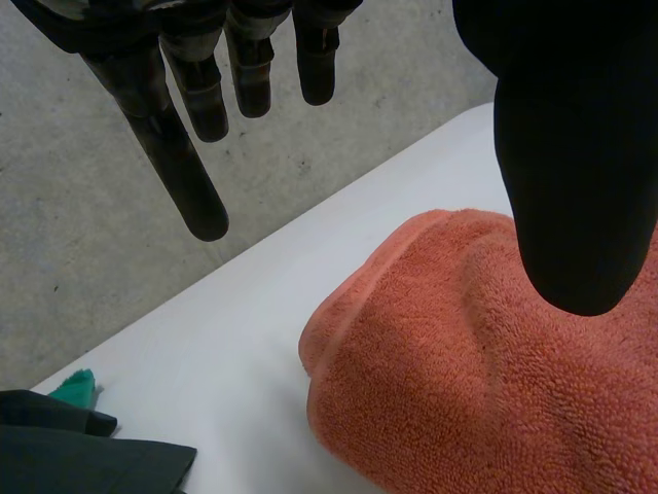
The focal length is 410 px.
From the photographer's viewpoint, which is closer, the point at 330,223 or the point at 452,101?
the point at 330,223

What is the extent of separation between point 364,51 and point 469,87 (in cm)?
28.8

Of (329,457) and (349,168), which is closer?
(329,457)

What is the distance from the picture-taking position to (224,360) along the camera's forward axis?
37.8 centimetres

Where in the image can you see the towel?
(483, 382)

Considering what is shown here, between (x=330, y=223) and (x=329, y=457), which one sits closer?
(x=329, y=457)

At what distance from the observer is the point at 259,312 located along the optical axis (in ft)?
1.429

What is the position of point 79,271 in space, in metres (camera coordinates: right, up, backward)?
(-0.351, -0.029, -0.561)

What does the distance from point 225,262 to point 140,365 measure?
247 mm

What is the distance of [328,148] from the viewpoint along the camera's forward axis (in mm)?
737

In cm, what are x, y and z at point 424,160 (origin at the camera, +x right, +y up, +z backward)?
(16.0, 15.4, -68.5)

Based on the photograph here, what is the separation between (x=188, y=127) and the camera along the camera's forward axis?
0.608m

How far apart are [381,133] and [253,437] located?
0.651 m

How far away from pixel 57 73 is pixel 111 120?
0.080 meters

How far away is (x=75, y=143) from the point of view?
1.772ft

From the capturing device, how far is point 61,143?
532mm

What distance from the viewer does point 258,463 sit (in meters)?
0.250

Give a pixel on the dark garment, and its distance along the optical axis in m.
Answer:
(93, 453), 0.246 m

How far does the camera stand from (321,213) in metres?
0.675
